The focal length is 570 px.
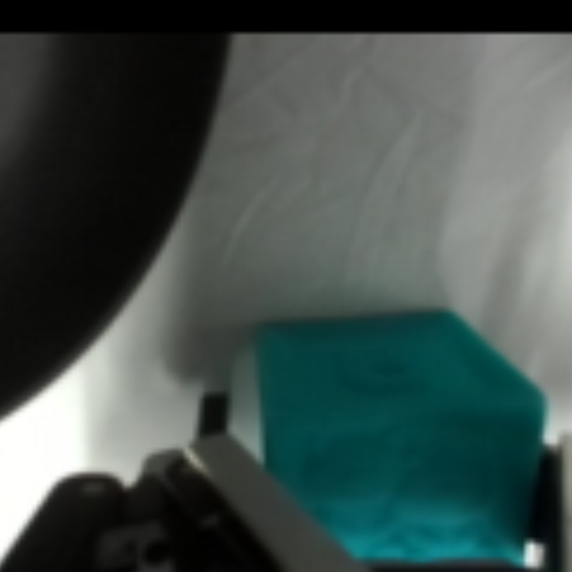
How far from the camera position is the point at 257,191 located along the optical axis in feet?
0.48

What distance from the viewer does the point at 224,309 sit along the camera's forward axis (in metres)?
0.15

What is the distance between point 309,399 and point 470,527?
1.59 inches

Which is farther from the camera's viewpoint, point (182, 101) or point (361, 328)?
point (361, 328)

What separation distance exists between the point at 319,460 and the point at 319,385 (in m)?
0.02

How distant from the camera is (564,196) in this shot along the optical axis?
155 millimetres

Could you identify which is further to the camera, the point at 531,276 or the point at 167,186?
the point at 531,276

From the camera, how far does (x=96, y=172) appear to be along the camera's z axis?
11.8 centimetres

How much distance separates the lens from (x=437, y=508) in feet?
0.37

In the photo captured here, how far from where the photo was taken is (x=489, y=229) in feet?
0.51

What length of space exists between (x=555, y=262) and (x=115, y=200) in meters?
0.12

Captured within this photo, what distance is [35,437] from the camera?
6.19 inches

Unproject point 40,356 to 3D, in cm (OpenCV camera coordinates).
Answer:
(-4.1, 1.2, 9.2)

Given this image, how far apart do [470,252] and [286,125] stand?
0.06 metres

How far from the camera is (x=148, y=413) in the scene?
0.521 feet

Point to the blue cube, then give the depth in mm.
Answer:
(394, 437), 109 mm

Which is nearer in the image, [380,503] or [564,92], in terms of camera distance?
[380,503]

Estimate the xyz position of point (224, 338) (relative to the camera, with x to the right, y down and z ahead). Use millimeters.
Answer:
(-17, 14, 155)
